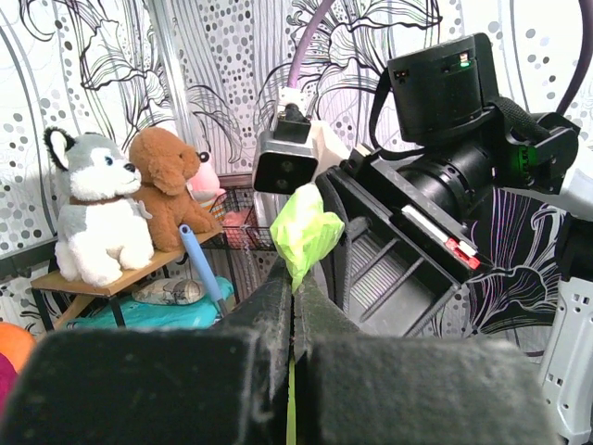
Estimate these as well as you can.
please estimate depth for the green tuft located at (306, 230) approximately 0.115 m
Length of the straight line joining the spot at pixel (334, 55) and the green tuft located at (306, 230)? approximately 0.724 m
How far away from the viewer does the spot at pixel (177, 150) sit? approximately 0.669 m
